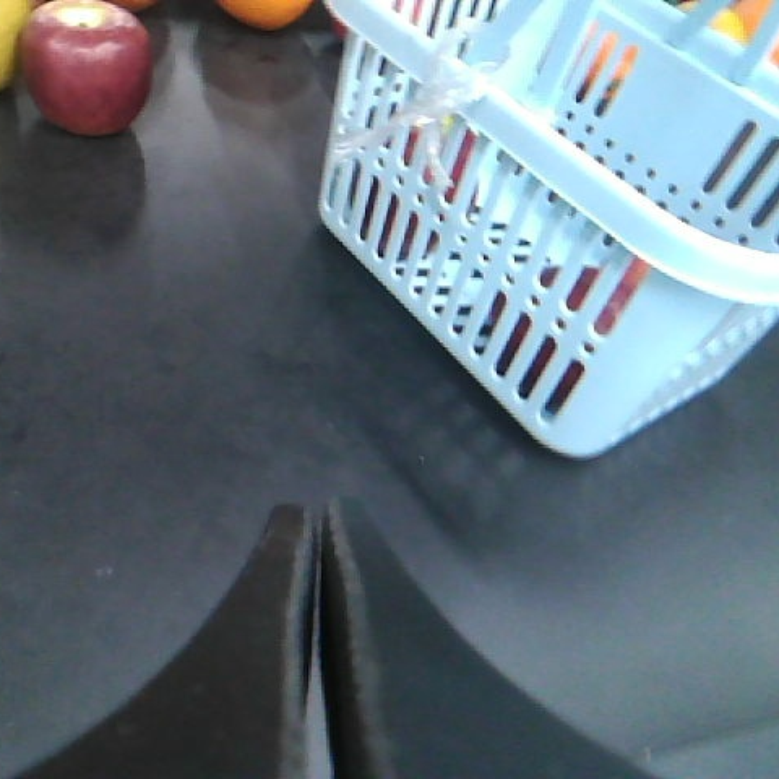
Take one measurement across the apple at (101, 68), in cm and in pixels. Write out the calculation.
Real size ≈ 7.7 cm
Edges: (21, 68), (151, 68)
Apparent size = 151 - 21 = 130 px
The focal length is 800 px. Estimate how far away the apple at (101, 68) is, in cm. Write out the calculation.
Distance = focal length × real size / apparent size = 800 × 7.7 / 130 = 47.4 cm
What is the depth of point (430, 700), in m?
0.07
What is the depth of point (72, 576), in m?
0.31
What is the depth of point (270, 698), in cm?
6.8
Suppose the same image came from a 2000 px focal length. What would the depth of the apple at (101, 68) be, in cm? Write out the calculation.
Distance = focal length × real size / apparent size = 2000 × 7.7 / 130 = 118.5 cm
